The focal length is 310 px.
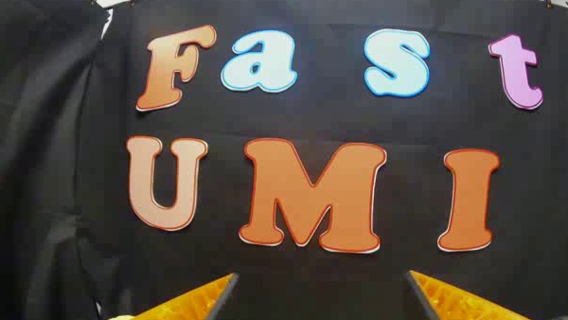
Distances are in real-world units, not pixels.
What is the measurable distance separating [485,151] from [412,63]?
34.5cm

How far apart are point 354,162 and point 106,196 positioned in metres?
0.852

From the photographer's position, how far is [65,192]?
93.8cm

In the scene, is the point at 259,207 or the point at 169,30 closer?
the point at 259,207

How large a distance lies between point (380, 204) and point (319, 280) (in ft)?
0.885

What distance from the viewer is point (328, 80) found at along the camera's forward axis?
82.0cm

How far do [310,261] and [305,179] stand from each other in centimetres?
24.0

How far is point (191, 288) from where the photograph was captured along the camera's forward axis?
82.7cm

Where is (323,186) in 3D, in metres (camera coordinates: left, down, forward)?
(-0.096, 0.077, 0.760)

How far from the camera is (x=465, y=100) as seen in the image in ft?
2.370

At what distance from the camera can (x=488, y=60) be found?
0.727m

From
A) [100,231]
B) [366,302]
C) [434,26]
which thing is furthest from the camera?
[100,231]

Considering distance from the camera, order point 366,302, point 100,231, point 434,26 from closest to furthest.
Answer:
point 366,302
point 434,26
point 100,231

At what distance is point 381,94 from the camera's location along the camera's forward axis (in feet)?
2.543

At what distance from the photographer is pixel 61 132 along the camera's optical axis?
96.8 cm

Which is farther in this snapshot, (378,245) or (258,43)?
(258,43)

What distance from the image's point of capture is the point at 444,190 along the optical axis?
0.693 meters

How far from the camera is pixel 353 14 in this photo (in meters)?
0.854

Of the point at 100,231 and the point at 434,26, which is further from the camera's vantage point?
the point at 100,231

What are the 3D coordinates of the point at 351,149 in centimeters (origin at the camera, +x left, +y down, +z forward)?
(-16.7, -3.1, 75.8)

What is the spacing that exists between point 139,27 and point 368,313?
139.7 cm

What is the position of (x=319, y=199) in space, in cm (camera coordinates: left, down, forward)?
(-8.6, 11.2, 75.8)

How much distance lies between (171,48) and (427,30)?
85.7 cm
